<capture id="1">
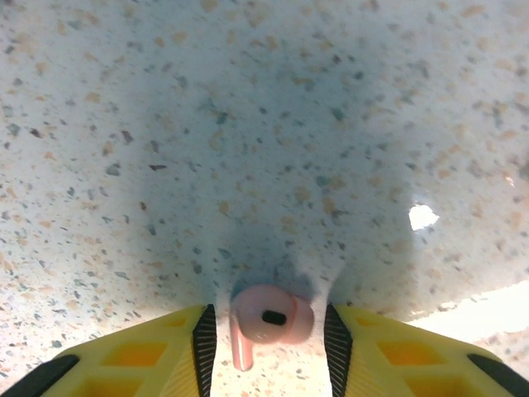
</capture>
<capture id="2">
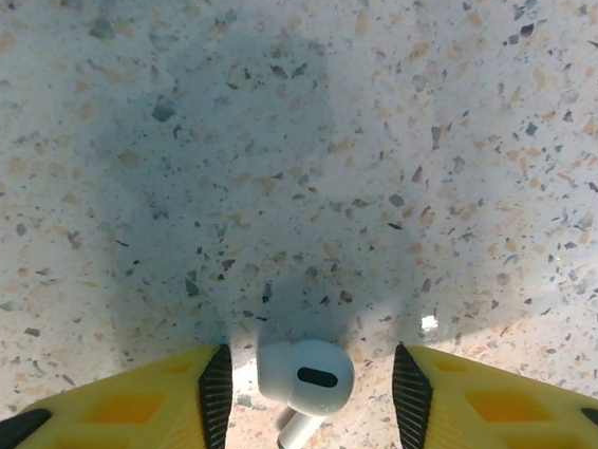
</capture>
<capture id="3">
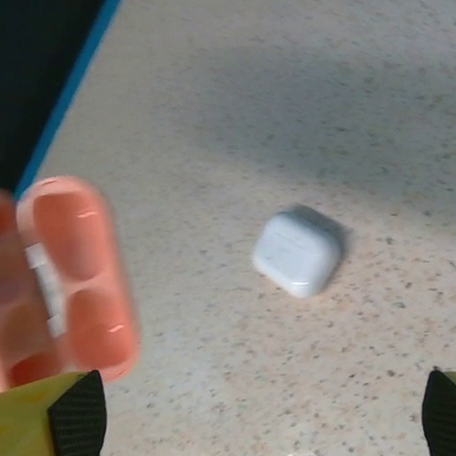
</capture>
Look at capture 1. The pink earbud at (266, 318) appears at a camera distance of 8 cm.
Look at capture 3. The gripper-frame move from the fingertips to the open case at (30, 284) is 6 cm to the left, 1 cm up and 3 cm forward.
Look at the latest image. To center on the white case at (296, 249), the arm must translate right.
